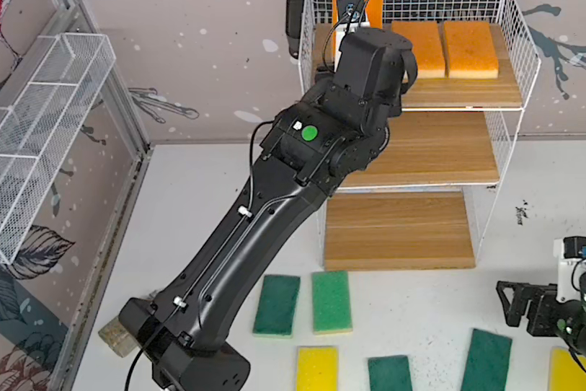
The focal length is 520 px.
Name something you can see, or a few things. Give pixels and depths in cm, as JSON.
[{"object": "orange sponge", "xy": [471, 52], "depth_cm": 74.5}, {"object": "bottom wooden shelf board", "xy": [364, 231], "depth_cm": 105.9}]
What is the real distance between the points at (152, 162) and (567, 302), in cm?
93.3
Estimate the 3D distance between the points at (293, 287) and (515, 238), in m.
0.459
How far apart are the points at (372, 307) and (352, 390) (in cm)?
15.3
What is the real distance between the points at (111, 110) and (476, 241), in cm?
83.9
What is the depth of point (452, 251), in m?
1.032
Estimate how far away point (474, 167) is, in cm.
84.5
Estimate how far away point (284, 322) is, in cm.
92.7
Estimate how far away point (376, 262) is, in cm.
100.8
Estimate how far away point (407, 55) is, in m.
0.507
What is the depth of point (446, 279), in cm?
100.0
